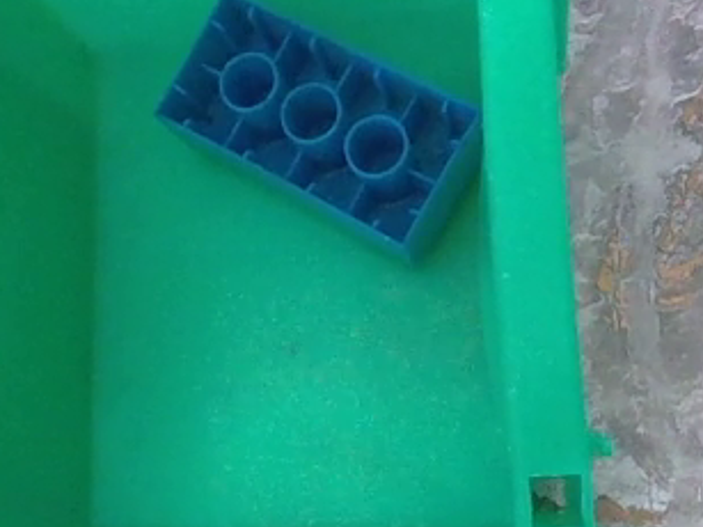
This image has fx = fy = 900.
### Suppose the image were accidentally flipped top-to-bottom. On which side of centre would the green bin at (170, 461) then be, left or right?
Left.

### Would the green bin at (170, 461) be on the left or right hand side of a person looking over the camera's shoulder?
Left.

